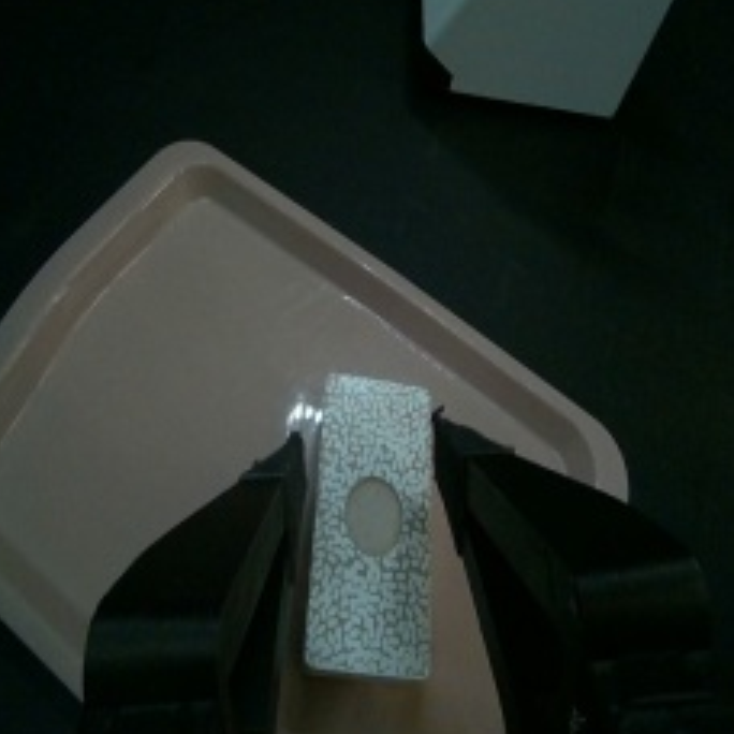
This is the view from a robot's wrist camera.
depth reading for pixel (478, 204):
235mm
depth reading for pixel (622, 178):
250mm
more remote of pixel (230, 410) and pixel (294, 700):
pixel (230, 410)
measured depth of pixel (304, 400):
192mm
